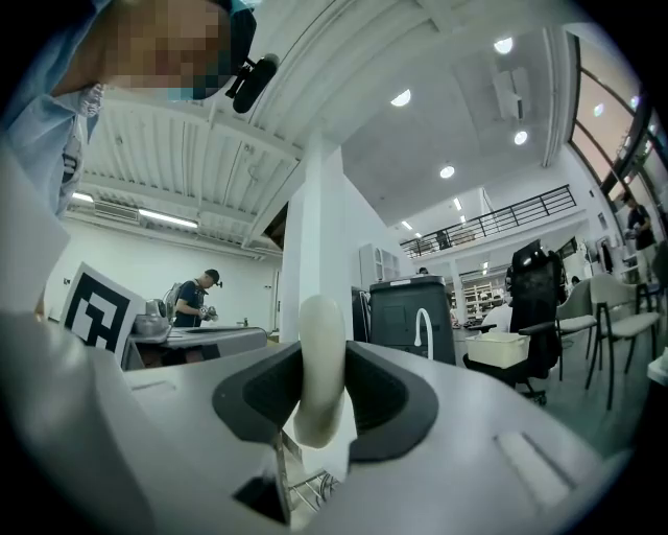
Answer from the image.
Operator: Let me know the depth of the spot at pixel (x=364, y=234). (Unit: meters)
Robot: 2.801 m
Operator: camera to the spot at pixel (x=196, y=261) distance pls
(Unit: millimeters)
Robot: 3047 mm
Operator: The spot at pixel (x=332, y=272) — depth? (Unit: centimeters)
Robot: 85.4 cm
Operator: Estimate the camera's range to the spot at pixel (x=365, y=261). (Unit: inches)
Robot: 96.8 in
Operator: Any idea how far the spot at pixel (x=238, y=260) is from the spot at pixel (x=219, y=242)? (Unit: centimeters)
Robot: 64.4 cm
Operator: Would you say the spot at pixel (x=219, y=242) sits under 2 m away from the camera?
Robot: nope
